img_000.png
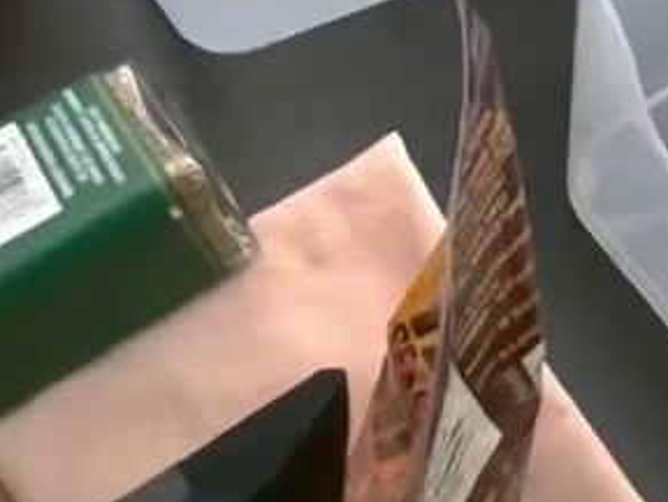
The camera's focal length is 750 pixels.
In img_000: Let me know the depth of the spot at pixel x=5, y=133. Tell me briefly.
Close to 0.174 m.

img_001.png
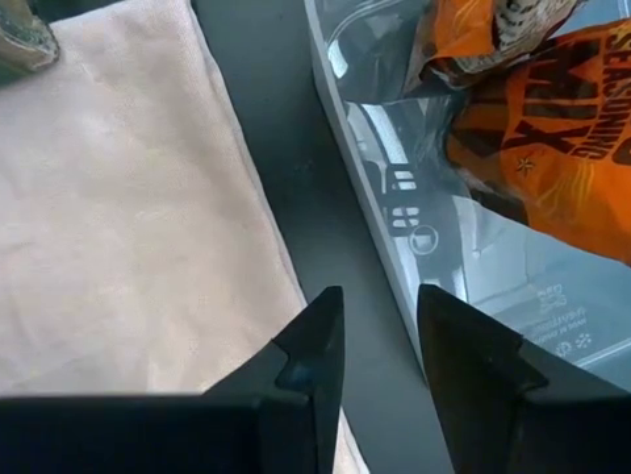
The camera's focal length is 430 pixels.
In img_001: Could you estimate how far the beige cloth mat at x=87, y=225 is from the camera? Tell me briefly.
Close to 0.154 m.

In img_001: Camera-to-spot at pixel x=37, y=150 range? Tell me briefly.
0.148 m from the camera.

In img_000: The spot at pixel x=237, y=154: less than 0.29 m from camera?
yes

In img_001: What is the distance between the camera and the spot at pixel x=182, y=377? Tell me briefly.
Around 0.170 m.

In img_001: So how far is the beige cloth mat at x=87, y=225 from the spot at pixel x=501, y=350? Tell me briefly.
Somewhere around 0.143 m.

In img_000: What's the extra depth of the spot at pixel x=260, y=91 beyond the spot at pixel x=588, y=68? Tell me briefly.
Something like 0.078 m.

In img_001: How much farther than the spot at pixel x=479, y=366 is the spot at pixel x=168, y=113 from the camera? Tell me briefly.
By about 0.079 m.

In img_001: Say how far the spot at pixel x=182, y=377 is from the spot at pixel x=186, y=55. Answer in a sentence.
The distance is about 0.118 m.

